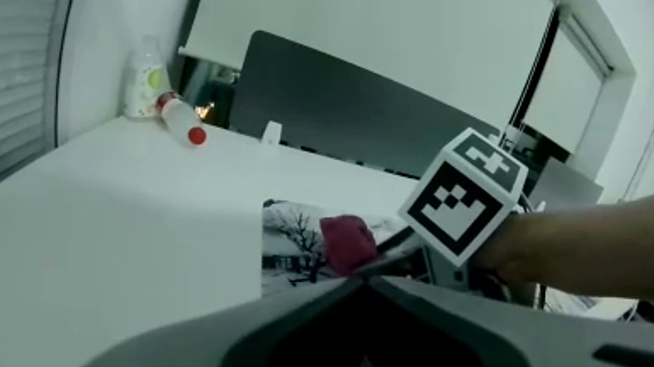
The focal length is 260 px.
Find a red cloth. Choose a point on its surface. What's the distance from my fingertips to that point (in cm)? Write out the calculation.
Where the fingertips would meet: pixel (383, 272), depth: about 11.0 cm
Red cloth: pixel (350, 242), depth: about 27.5 cm
Ahead = object depth - fingertip depth = 27.5 - 11.0 = 16.5 cm
Right of the fingertips: about -2.5 cm
Down from the fingertips: about 4.3 cm
Distance = sqrt(ahead^2 + right^2 + down^2) = sqrt(16.5^2 + (-2.5)^2 + 4.3^2) = 17.2 cm
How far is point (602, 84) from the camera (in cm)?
136.5
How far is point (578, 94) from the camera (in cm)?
130.0
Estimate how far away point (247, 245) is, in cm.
28.2
